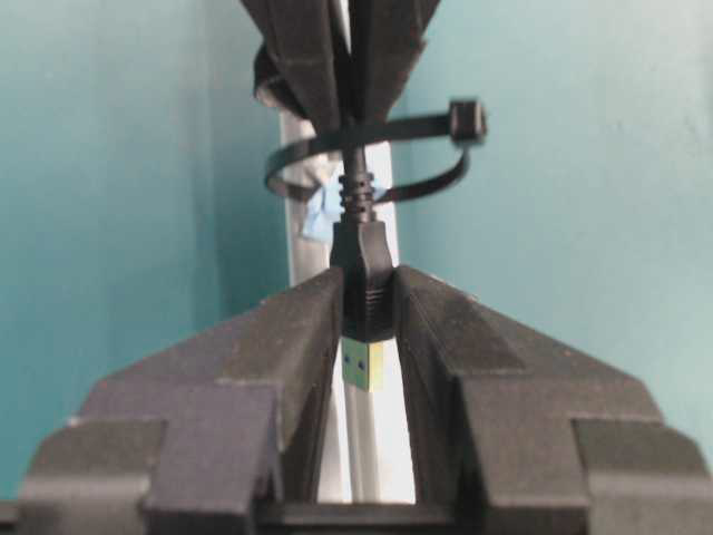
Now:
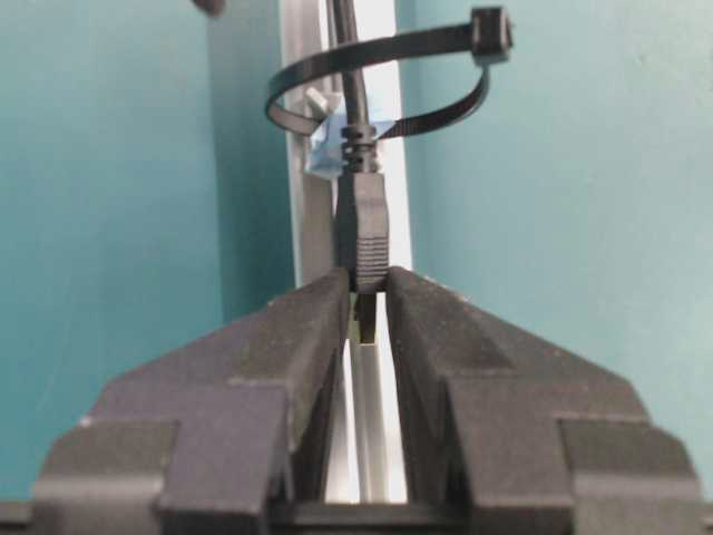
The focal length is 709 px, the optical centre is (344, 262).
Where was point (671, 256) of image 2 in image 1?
[650, 315]
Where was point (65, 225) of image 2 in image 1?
[75, 281]
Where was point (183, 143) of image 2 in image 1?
[188, 205]
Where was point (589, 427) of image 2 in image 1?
on the gripper
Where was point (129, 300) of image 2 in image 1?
[134, 353]
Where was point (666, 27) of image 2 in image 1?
[642, 100]
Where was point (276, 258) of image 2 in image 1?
hidden
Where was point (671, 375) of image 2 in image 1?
hidden
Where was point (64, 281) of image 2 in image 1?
[72, 334]
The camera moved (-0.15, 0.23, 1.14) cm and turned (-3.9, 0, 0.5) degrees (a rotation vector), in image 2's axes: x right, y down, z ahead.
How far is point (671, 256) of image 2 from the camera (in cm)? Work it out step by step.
Match in image 1: (650, 315)
Lens distortion: small
Corrected for the turn = (650, 315) rotated by (3.9, 0, -0.5) degrees = (649, 264)
Shift in x = 649 − 671 = -22 px
Pixels from centre = 649 − 344 = 305 px
Depth = (focal length × move right − pixels from centre × move ahead) / shift = (709 × (-0.15) − 305 × 1.14) / (-22) = (-106.35 − 347.7) / (-22) = -454.05 / (-22) = 20.6 cm
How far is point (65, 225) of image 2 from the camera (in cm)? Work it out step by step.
Match in image 1: (75, 281)
Lens distortion: small
Corrected for the turn = (75, 281) rotated by (3.9, 0, -0.5) degrees = (75, 235)
Shift in x = 75 − 65 = 10 px
Pixels from centre = 75 − 344 = -269 px
Depth = (focal length × move right − pixels from centre × move ahead) / shift = (709 × (-0.15) − (-269) × 1.14) / 10 = (-106.35 − (-306.66)) / 10 = 200.31 / 10 = 20.0 cm
